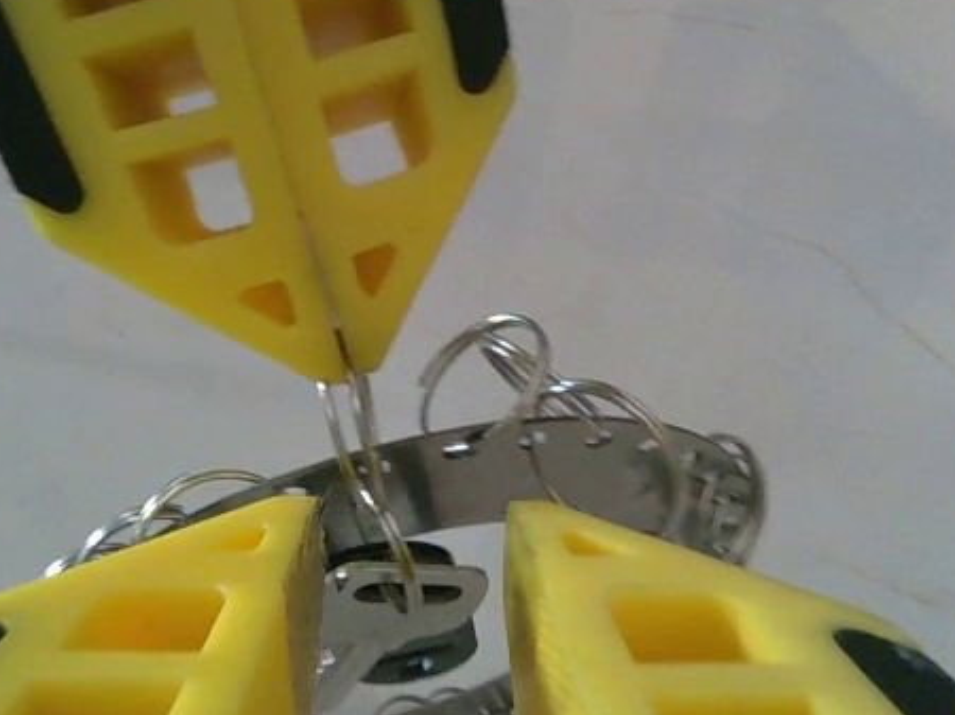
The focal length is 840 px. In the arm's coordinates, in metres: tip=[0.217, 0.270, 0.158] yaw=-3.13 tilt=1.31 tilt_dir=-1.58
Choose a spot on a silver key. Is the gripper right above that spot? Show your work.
Silver key: at (368, 626)
Going straight down, the gripper lands at: (396, 631)
Offset right in the image ≈ -0.003 m
Offset up in the image ≈ 0.003 m
Image right, in the arm's axes = (cos(yaw), sin(yaw)) = (cos(-3.13), sin(-3.13)) = (-1.000, -0.012)
Image up, in the arm's axes = (-sin(yaw), cos(yaw)) = (0.012, -1.000)
Move = offset right * image right + offset up * image up = -0.003 * (-1.000, -0.012) + 0.003 * (0.012, -1.000) = (0.003, -0.003) m
Target = tip + move = (0.217, 0.270) + (0.003, -0.003) = (0.220, 0.267) m
Distance to move = sqrt(0.003^2 + (-0.003)^2) = 0.004 m
Lined up (within 0.02 m)? 0.004 < 0.02, so yes
